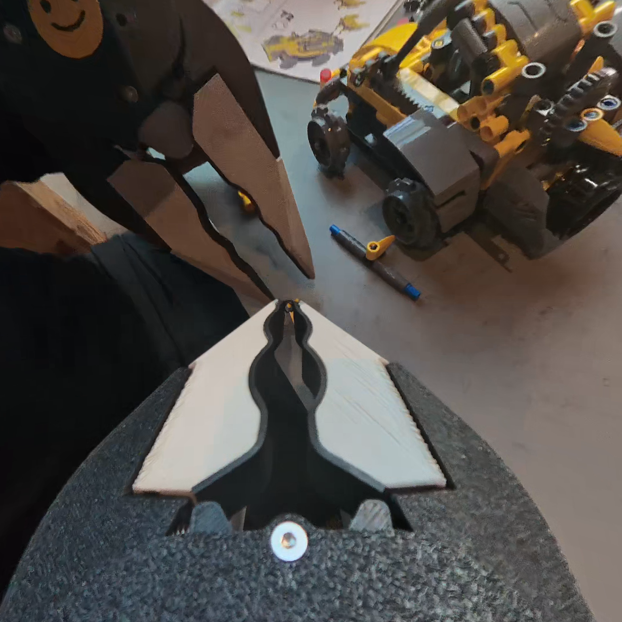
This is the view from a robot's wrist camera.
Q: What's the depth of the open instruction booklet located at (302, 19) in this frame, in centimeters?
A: Roughly 31.5 centimeters
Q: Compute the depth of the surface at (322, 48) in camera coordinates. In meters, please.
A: Roughly 0.295 meters
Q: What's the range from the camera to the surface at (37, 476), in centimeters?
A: Roughly 18.1 centimeters
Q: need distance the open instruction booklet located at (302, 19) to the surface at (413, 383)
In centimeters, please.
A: Roughly 36.3 centimeters
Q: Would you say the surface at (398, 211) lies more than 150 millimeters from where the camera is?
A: Yes
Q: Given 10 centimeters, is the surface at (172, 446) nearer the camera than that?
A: Yes
